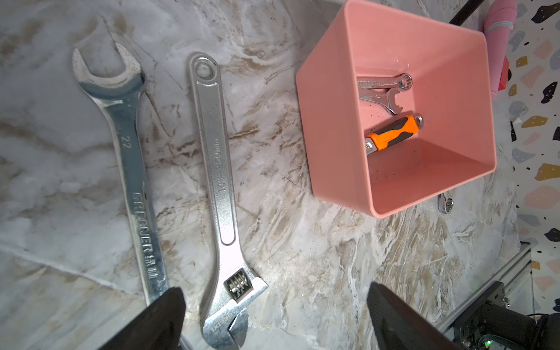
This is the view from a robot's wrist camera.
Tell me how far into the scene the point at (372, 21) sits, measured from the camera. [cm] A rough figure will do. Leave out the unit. 17
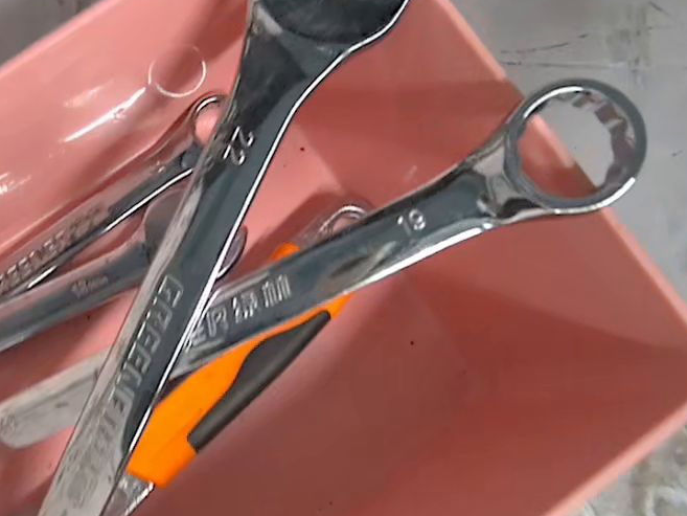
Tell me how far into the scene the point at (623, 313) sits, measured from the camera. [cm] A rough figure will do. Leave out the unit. 21
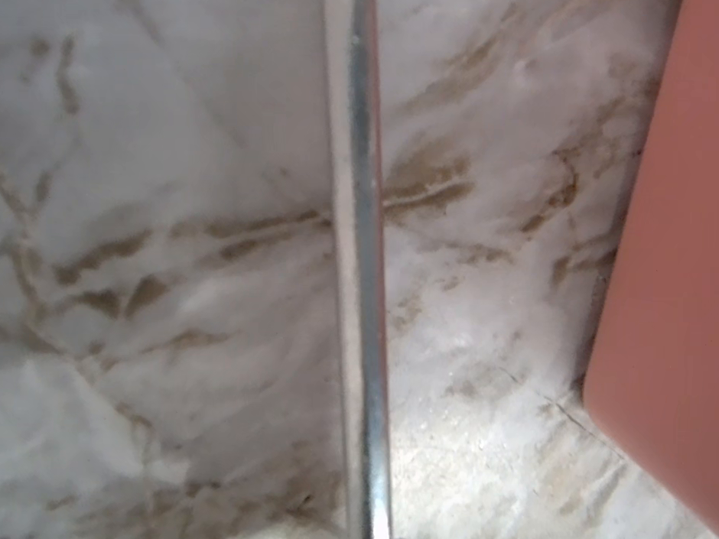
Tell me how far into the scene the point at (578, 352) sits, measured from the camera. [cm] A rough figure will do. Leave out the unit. 12
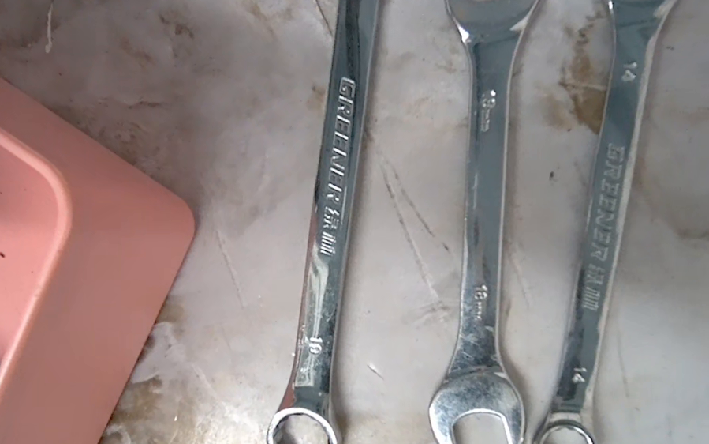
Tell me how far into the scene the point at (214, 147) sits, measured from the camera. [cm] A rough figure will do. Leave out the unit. 22
